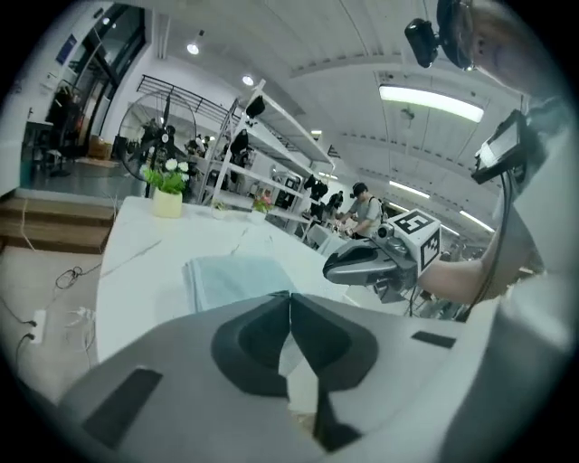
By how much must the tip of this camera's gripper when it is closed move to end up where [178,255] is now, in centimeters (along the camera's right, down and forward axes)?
(-25.0, 0.6, 14.0)

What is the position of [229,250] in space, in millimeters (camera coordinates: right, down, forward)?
(-166, 63, 362)

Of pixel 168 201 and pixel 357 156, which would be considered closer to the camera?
pixel 168 201

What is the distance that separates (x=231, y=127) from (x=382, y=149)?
3144 millimetres

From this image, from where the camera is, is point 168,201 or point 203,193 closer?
point 168,201

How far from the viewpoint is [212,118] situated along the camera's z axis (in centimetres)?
483.5

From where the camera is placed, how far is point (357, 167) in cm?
444.2

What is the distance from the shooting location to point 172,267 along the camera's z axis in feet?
0.699

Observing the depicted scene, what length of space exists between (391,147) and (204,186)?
3.606 metres

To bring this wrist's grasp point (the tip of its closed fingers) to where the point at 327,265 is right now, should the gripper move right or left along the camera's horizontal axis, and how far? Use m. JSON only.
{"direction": "right", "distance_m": 0.052}

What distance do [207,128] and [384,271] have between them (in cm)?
776.0

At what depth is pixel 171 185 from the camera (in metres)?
0.349

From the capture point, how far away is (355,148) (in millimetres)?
3299

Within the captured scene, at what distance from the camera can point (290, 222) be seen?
309.4 centimetres

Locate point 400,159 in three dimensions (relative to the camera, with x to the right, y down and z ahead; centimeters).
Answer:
(278.0, -172.0, 263.9)

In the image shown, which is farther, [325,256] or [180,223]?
[325,256]

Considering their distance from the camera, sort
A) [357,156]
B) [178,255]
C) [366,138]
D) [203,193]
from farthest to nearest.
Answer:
[357,156]
[366,138]
[203,193]
[178,255]

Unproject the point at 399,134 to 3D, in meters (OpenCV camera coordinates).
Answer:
(2.131, -1.819, 1.890)

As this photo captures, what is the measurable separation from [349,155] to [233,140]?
3.833m

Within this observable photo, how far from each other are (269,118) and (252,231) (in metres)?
1.844

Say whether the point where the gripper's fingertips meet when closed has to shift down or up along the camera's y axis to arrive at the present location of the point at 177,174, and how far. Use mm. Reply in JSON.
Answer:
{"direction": "up", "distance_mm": 224}

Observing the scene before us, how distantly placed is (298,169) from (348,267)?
235.3cm

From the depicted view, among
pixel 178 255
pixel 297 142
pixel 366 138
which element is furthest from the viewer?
pixel 366 138

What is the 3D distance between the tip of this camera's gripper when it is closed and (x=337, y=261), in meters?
0.129

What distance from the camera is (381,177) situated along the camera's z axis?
4.098 metres

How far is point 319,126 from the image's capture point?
2549 mm

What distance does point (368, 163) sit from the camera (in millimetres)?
3767
